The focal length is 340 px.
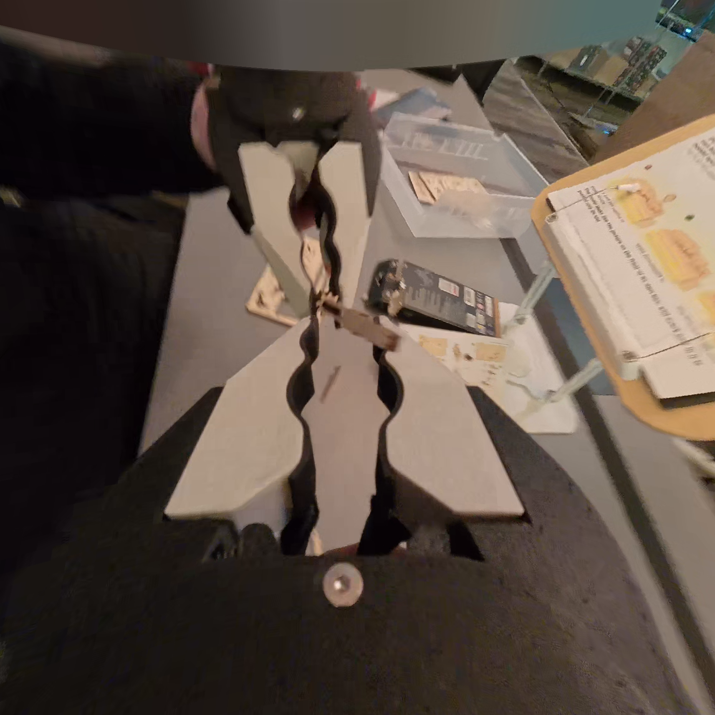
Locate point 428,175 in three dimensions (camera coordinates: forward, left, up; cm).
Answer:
(71.6, -15.1, 39.1)

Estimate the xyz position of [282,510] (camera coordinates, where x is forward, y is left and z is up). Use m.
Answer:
(0.070, 0.016, -0.032)

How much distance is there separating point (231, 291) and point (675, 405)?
468mm

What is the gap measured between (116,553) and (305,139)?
204 mm

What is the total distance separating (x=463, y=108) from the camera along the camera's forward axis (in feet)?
3.247

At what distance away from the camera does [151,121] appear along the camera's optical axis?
9.83 inches

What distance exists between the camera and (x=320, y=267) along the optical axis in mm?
492

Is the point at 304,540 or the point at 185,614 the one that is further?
the point at 304,540

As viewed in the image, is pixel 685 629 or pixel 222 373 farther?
pixel 685 629

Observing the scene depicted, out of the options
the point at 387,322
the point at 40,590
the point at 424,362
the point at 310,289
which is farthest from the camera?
the point at 40,590

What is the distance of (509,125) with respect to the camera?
2.959 metres

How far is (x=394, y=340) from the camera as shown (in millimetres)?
114

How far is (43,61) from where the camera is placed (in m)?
0.240

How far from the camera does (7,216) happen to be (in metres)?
0.244

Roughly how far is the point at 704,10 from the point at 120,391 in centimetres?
676.2

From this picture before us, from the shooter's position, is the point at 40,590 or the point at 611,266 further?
the point at 611,266

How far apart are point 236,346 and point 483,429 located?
1.146 feet

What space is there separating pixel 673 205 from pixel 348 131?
0.390m

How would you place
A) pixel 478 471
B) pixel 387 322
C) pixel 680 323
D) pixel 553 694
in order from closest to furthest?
pixel 553 694, pixel 478 471, pixel 387 322, pixel 680 323

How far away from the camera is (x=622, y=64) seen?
418.2 centimetres

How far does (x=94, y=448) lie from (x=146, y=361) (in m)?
0.095

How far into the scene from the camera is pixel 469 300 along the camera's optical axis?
0.518m

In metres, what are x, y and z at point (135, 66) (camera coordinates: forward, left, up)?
(0.237, 0.162, 0.213)
